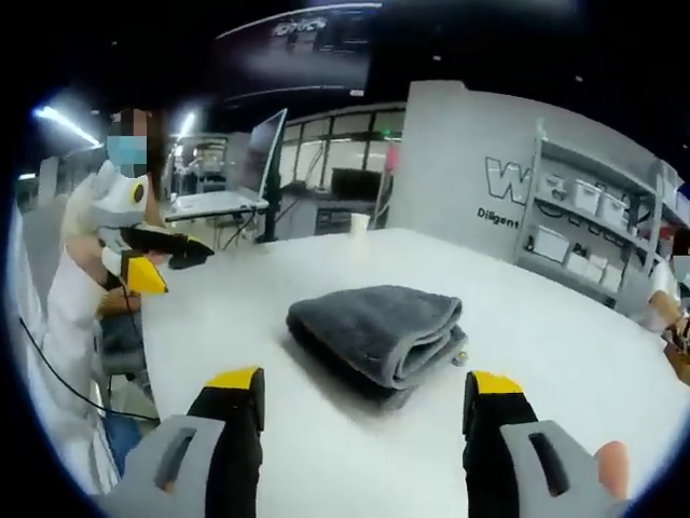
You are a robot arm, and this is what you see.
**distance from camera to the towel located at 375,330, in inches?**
7.9

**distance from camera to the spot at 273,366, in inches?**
9.1

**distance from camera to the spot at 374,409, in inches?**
7.8

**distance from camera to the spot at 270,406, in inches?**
7.1

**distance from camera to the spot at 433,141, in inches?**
96.3

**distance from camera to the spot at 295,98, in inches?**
17.8

